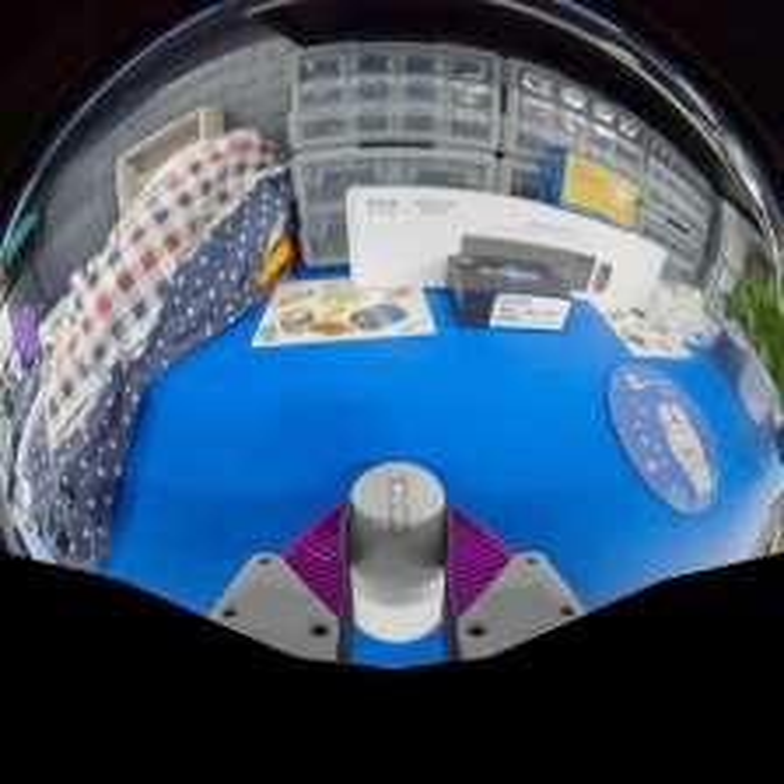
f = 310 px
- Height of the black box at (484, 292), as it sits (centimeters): 5
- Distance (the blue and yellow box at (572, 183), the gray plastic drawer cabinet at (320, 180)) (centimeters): 34
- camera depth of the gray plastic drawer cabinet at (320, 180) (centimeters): 33
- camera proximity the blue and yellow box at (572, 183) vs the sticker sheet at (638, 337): blue and yellow box
